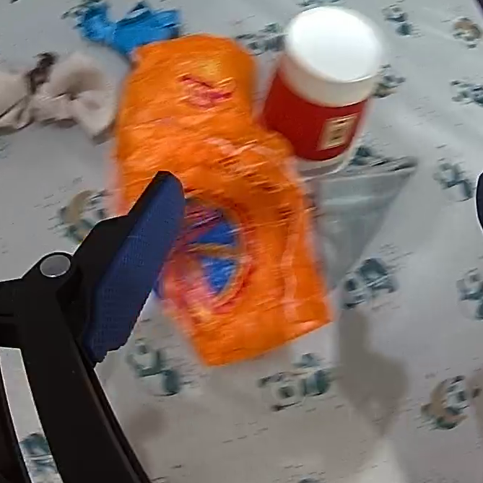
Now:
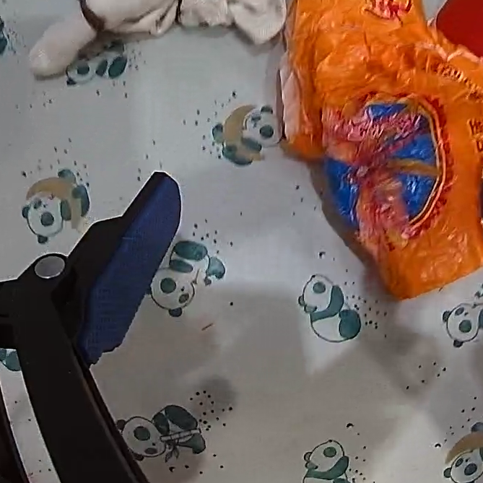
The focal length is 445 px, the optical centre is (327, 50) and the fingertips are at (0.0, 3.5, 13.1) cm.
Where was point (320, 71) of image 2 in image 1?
[128, 165]
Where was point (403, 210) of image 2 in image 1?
[206, 289]
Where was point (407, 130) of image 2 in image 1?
[207, 217]
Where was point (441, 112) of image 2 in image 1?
[234, 202]
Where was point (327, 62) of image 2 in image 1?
[135, 157]
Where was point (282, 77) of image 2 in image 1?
[109, 167]
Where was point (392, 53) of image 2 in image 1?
[189, 148]
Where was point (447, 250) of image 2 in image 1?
[256, 324]
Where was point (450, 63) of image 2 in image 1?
[235, 159]
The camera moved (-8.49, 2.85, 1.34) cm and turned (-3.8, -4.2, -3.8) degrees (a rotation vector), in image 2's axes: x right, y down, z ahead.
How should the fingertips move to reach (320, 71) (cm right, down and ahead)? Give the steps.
Same point in image 1: (128, 165)
Lens distortion: too large to triangulate
Depth: about 20.1 cm
Right of the camera = (x - centre x) * depth / focal length = (320 - 327) * 20.1 / 445 = -0.3 cm
Down from the camera = (y - centre y) * depth / focal length = (71 - 50) * 20.1 / 445 = 0.9 cm
Offset = (right, down, depth) - fingertips = (-0.3, 0.9, 20.1) - (0.0, 3.5, 13.1) = (-0.3, -2.6, 7.0) cm
Is that point where the fingertips would close? no
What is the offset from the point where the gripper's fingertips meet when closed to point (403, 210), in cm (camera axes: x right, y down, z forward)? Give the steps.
Same point in image 1: (206, 289)
Lens distortion: too large to triangulate
Depth: about 18.3 cm
Right of the camera: about 3.3 cm
Down from the camera: about 7.0 cm
Offset = (right, down, depth) - fingertips = (3.3, 7.0, 18.3) - (0.0, 3.5, 13.1) = (3.3, 3.5, 5.2) cm
Is that point where the fingertips would close? no
